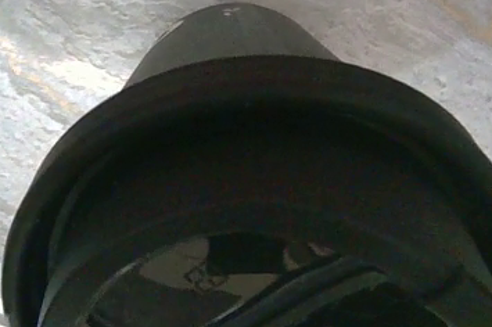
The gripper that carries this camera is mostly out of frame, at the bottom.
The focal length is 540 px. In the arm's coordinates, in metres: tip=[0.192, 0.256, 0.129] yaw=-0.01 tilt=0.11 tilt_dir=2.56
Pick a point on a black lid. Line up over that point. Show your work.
Black lid: pixel (258, 234)
Spot straight below the gripper: (196, 313)
Gap right in the image ≈ 0.010 m
Gap up in the image ≈ 0.023 m
Image right, in the arm's axes = (cos(yaw), sin(yaw)) = (cos(-0.01), sin(-0.01)) = (1.000, -0.010)
Image up, in the arm's axes = (-sin(yaw), cos(yaw)) = (0.010, 1.000)
Move = gap right × image right + gap up × image up = 0.010 × (1.000, -0.010) + 0.023 × (0.010, 1.000) = (0.010, 0.023) m
Target = tip + move = (0.192, 0.256) + (0.010, 0.023) = (0.202, 0.279) m
Distance to move = √(0.010² + 0.023²) = 0.025 m
Lined up already (within 0.02 m)? 0.025 ≥ 0.02, so no
